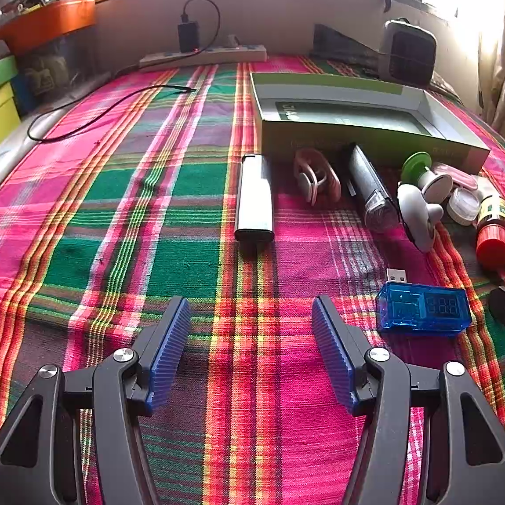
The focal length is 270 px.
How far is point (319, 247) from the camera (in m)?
0.151
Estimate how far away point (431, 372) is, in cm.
6.3
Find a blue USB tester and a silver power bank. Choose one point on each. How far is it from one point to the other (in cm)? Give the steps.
Blue USB tester: at (422, 307), depth ≈ 10.8 cm
Silver power bank: at (254, 197), depth ≈ 16.4 cm
Gap across the image ≈ 9.9 cm
Depth gap = 16.4 − 10.8 = 5.6 cm
Total distance = √(gap across the image² + depth gap²) = √(9.9² + 5.6²) = 11.4 cm
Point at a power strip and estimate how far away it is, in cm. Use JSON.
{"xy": [202, 54], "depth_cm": 44.0}
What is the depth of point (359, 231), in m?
0.159
